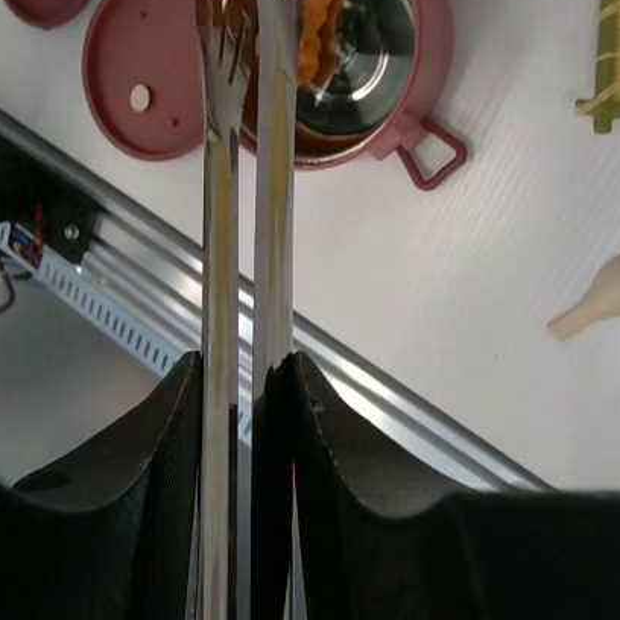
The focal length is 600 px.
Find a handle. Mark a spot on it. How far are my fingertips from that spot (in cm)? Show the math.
Where the fingertips would meet: at (246, 355), depth ≈ 14.9 cm
Handle: at (424, 181), depth ≈ 38.0 cm
Forward = object depth - fingertip depth = 38.0 - 14.9 = 23.1 cm
Right of the fingertips ≈ 10.8 cm
Down from the fingertips ≈ -7.9 cm
Straight-line distance = √(forward² + right² + down²) = √(23.1² + 10.8² + (-7.9)²) = 26.7 cm
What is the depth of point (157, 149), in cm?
48.7
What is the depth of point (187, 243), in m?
0.51
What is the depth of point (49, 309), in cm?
62.0
